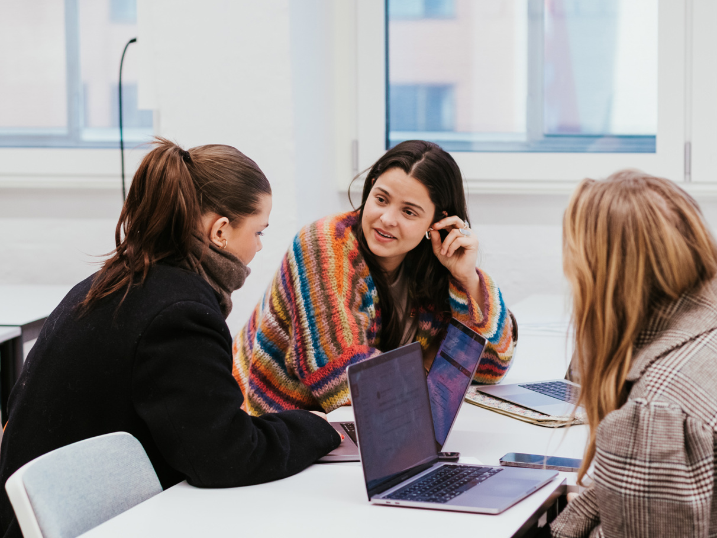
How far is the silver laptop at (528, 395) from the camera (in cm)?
353.7
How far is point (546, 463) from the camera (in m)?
3.131
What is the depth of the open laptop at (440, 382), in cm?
324.9
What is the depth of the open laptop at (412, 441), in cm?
300.5
